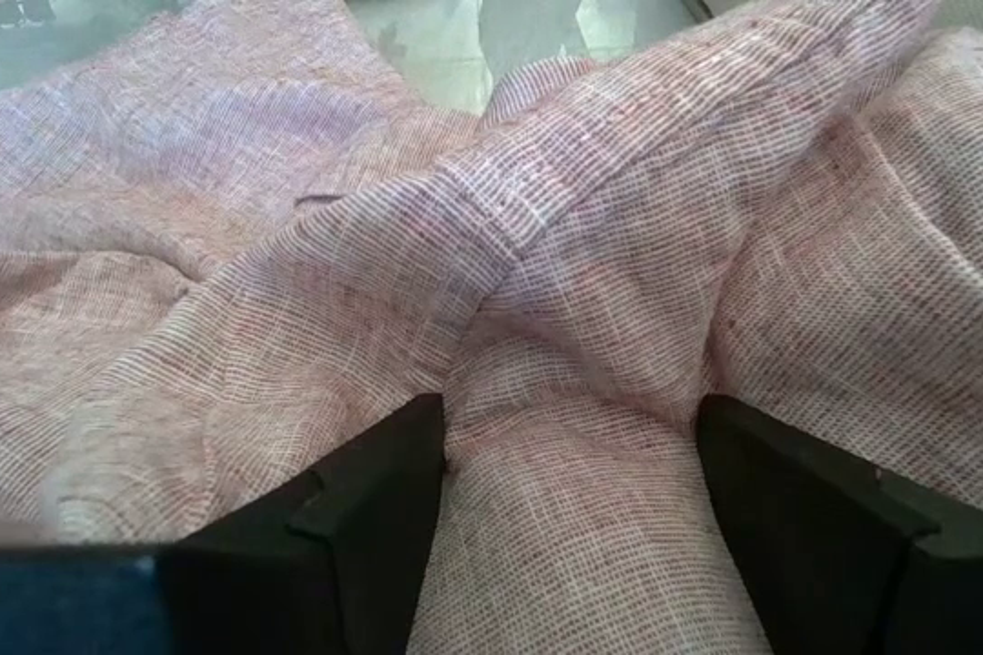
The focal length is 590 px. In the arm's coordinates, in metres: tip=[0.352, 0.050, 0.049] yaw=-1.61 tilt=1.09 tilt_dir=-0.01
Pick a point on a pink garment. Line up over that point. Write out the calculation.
Pink garment: pixel (577, 510)
Where the gripper would land: (580, 428)
Offset right in the image ≈ -0.002 m
Offset up in the image ≈ -0.020 m
Image right, in the arm's axes = (cos(yaw), sin(yaw)) = (cos(-1.61), sin(-1.61)) = (-0.039, -0.999)
Image up, in the arm's axes = (-sin(yaw), cos(yaw)) = (0.999, -0.039)
Move = offset right × image right + offset up × image up = -0.002 × (-0.039, -0.999) + (-0.020) × (0.999, -0.039) = (-0.020, 0.003) m
Target = tip + move = (0.352, 0.050) + (-0.020, 0.003) = (0.332, 0.053) m
Distance to move = √((-0.020)² + 0.003²) = 0.02022 m
Lined up before moving (within 0.02 m)? 0.02022 ≥ 0.02, so no
